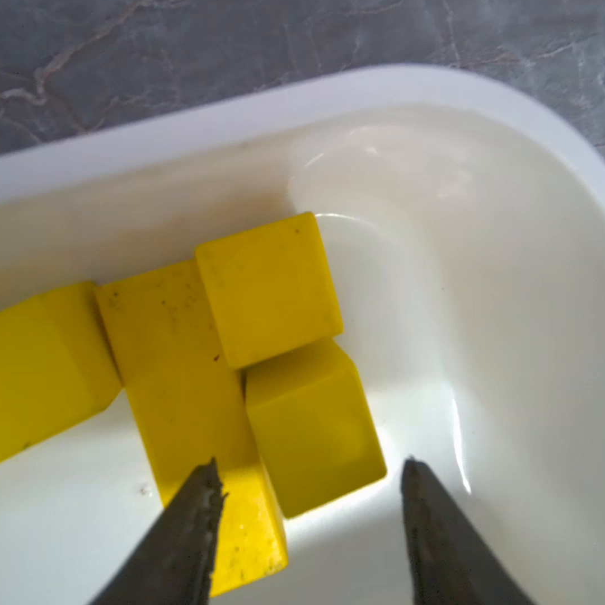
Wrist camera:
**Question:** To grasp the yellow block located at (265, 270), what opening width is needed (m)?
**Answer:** 0.031

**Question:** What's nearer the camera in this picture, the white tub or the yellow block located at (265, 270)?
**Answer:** yellow block

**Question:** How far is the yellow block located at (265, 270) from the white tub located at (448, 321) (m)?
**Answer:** 0.074

